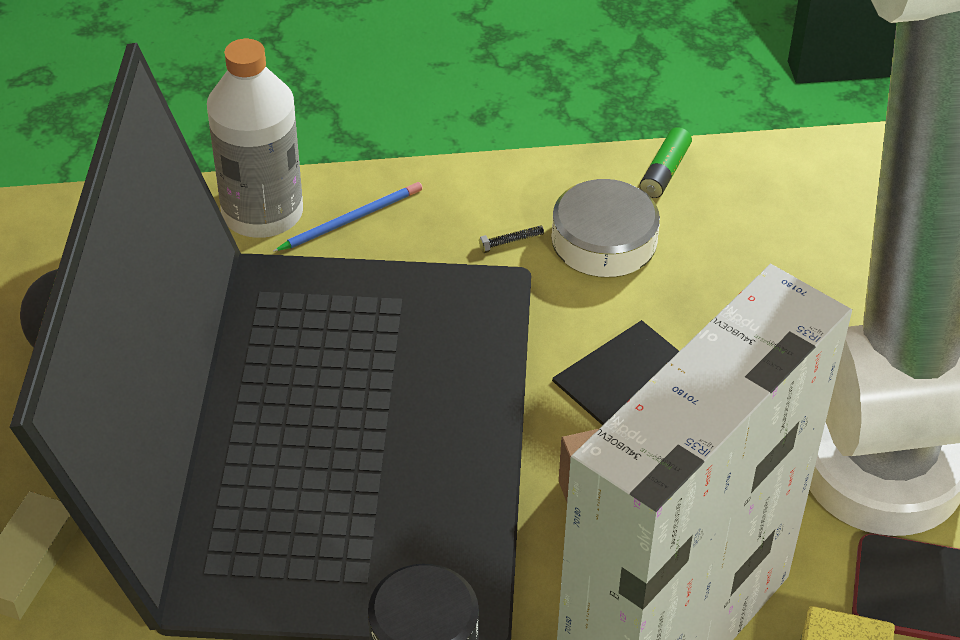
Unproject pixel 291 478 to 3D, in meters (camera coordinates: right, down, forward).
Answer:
(-0.133, 0.112, 1.260)

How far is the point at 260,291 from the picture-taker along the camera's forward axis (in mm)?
1384

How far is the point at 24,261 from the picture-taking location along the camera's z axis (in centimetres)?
142.0

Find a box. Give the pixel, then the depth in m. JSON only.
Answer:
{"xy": [704, 474], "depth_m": 0.958}

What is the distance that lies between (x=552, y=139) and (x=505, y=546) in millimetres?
1341

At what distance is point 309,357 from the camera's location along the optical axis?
1337 millimetres

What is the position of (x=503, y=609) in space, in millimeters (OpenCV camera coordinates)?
(16, 193, 1189)

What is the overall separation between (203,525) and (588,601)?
0.33 metres

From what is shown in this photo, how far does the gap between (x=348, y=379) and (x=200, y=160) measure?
1.21 m

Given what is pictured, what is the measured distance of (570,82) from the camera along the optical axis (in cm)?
258.2

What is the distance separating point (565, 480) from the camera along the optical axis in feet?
4.11

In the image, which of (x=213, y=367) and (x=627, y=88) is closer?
(x=213, y=367)

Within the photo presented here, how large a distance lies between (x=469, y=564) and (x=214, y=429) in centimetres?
21.9

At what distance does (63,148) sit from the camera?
2.48 metres

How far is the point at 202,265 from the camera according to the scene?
1.33m

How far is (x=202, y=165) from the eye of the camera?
245.5cm

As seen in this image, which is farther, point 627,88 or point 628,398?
point 627,88

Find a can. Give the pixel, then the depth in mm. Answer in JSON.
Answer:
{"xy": [605, 228], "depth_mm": 1402}

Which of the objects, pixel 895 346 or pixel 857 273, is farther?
pixel 857 273
